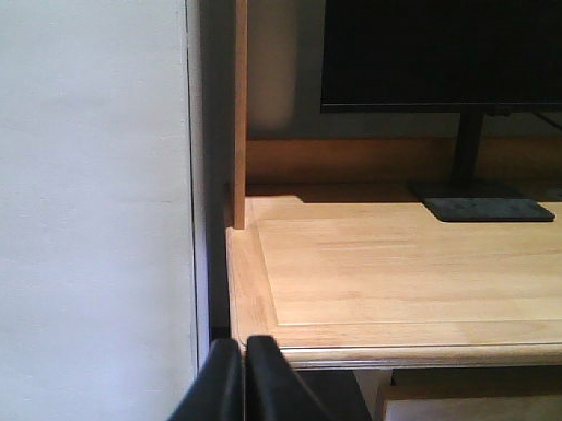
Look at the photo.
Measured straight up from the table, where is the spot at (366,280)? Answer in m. 0.000 m
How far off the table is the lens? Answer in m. 0.301 m
